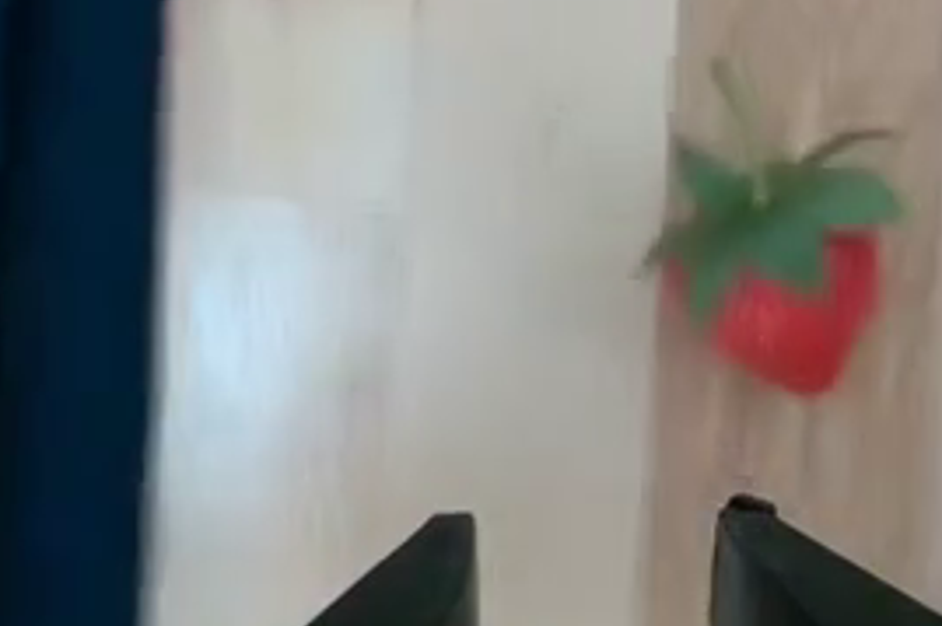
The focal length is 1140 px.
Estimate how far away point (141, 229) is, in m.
0.19
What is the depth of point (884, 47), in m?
0.19
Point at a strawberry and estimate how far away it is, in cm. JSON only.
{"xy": [765, 260], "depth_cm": 16.0}
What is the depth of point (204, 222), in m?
0.19
